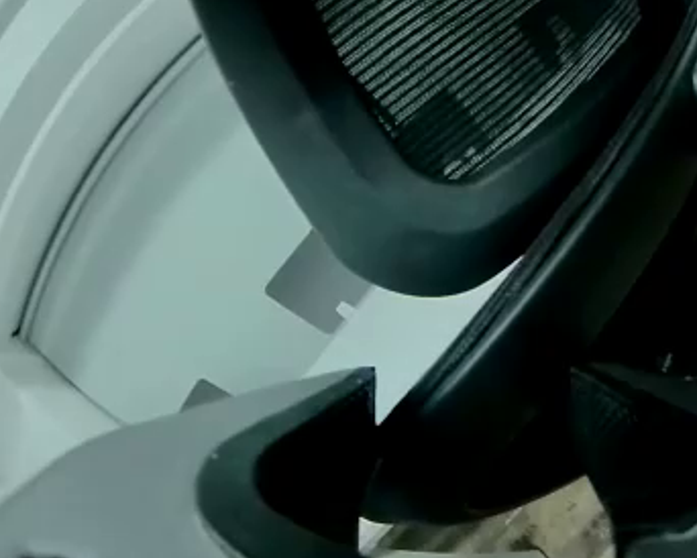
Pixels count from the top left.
Prompt: Report the point-to-point distance between the spot at pixel (186, 249) and the spot at pixel (259, 296). (Unit: millimeters) Return JSON.
Response: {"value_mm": 357}

Prompt: Tell me the distance between the camera and the spot at pixel (290, 353). (Unit: millimeters) Return JSON.
Response: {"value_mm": 1044}

Prompt: Which one is less deep in the scene, the spot at pixel (431, 306) or the spot at pixel (247, 159)? Return JSON.
Response: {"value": "spot at pixel (431, 306)"}

Prompt: Is the spot at pixel (380, 339) or the spot at pixel (225, 225) the nearer one? Return JSON.
Response: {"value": "spot at pixel (380, 339)"}

Prompt: distance from camera to the spot at pixel (186, 249), in millimeters? Return JSON.
Response: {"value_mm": 1139}

Prompt: How far does the spot at pixel (259, 296) lie from the point of view of this shot, in millimeters? Return JSON.
Response: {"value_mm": 1030}

Prompt: distance between the spot at pixel (431, 306) and the spot at pixel (290, 353), in millimeters? Return JSON.
Response: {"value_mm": 581}

